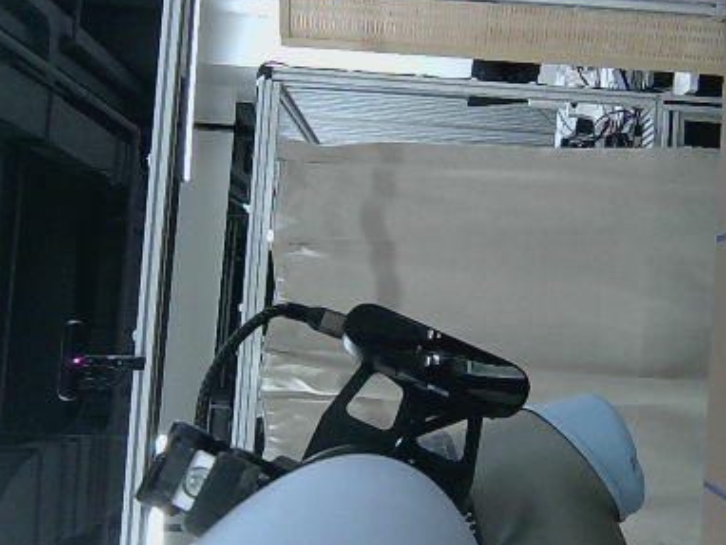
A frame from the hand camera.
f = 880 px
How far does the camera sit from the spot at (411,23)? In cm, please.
189 cm
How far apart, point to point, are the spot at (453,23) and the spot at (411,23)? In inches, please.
4 in
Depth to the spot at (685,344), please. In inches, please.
76 in
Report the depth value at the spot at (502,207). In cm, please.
201 cm
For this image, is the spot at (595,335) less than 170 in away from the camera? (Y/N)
Y
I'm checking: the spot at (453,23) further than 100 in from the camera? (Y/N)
N
